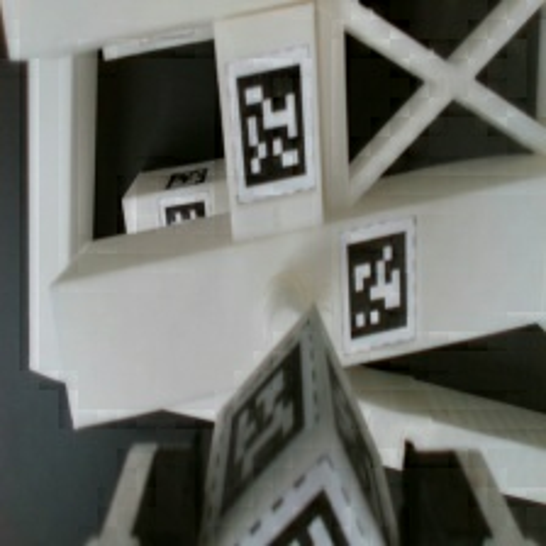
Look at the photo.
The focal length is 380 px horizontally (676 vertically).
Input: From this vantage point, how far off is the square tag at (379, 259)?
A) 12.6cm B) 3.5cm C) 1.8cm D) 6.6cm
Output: A
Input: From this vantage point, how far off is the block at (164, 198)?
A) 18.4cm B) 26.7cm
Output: A
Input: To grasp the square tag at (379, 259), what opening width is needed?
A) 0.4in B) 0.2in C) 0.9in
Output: C
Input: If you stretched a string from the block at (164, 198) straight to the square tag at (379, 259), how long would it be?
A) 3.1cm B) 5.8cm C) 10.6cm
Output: C
